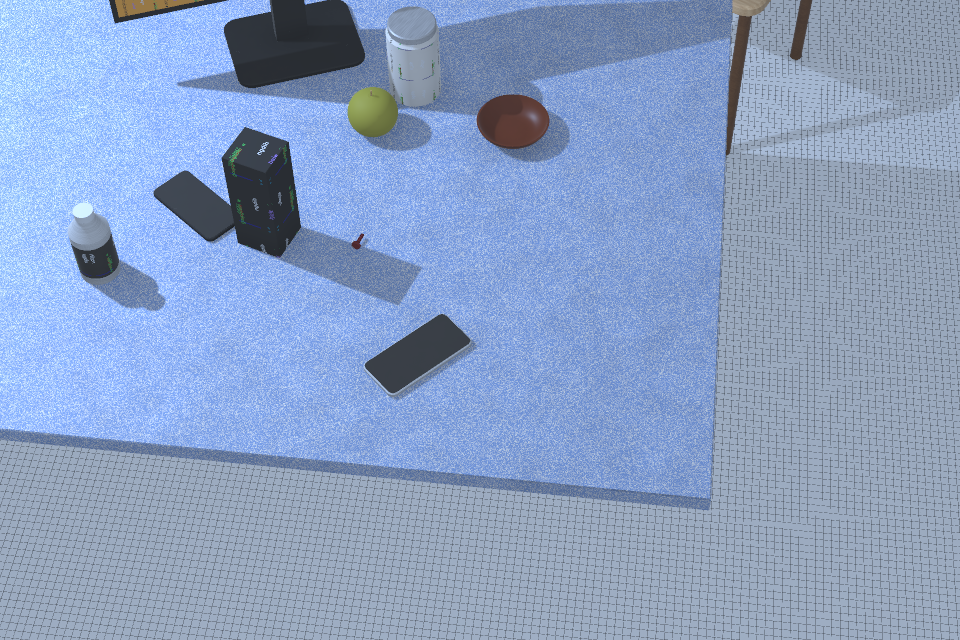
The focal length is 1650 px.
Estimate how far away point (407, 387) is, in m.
2.392
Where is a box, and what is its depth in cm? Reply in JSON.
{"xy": [262, 191], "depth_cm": 243.3}
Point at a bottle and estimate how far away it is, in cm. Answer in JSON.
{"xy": [93, 245], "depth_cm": 244.9}
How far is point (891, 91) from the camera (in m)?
3.998
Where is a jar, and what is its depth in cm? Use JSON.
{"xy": [413, 56], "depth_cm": 264.8}
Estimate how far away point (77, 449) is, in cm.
339.1
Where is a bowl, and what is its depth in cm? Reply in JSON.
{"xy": [513, 121], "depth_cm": 271.7}
